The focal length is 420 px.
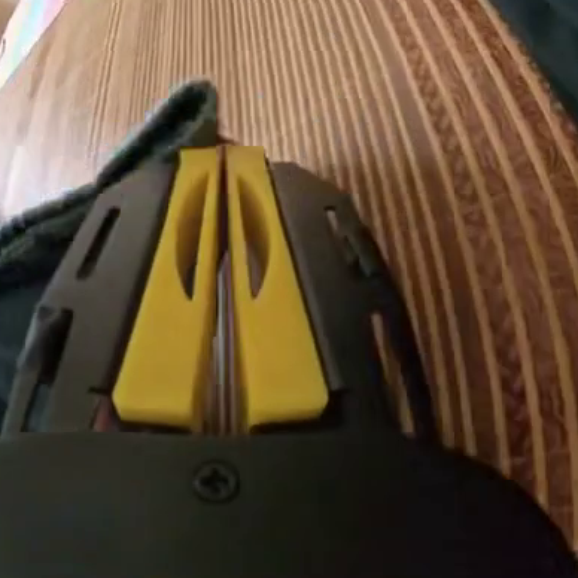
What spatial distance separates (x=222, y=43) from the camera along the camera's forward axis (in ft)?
0.776

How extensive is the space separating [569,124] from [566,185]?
0.83 inches

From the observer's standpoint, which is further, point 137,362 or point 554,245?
point 554,245

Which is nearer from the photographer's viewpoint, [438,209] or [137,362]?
[137,362]

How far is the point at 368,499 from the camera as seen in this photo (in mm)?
55

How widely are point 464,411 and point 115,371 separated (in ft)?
0.359

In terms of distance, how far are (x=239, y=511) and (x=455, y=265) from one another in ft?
0.370

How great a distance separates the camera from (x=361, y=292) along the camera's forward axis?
0.083 m

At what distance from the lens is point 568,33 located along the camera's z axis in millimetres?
93

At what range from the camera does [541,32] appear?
0.345 ft

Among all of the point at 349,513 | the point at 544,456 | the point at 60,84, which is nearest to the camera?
the point at 349,513

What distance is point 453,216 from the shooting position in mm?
141

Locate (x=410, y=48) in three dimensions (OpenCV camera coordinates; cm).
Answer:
(5.6, -9.8, 15.6)

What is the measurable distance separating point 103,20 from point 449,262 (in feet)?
1.533

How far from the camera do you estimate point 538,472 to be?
11.3 centimetres

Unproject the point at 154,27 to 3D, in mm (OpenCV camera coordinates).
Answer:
(-114, -222, 298)

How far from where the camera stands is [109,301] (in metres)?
0.073

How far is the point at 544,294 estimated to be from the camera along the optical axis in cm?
12.0

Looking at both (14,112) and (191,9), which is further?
(14,112)

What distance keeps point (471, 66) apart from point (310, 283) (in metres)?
0.120

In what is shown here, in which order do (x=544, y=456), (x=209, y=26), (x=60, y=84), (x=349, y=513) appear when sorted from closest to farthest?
1. (x=349, y=513)
2. (x=544, y=456)
3. (x=209, y=26)
4. (x=60, y=84)

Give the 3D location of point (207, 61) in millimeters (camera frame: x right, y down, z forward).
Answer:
(-51, -147, 242)
